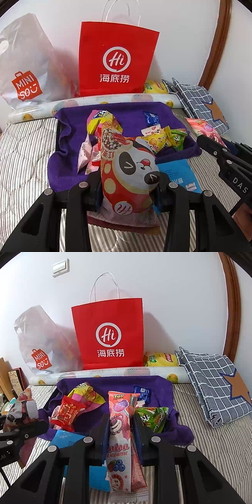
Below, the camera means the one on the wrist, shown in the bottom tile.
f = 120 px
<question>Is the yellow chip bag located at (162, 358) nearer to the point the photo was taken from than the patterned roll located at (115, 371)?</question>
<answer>no</answer>
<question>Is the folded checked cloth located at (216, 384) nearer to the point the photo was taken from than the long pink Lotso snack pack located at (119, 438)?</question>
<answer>no</answer>
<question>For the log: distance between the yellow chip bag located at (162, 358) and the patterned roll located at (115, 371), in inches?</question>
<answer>approximately 7.8 inches</answer>
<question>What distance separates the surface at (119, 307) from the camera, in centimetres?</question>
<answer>approximately 31.2 centimetres</answer>
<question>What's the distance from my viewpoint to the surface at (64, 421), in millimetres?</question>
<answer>approximately 209 millimetres</answer>
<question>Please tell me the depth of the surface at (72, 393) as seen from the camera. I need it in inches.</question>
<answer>approximately 10.8 inches</answer>
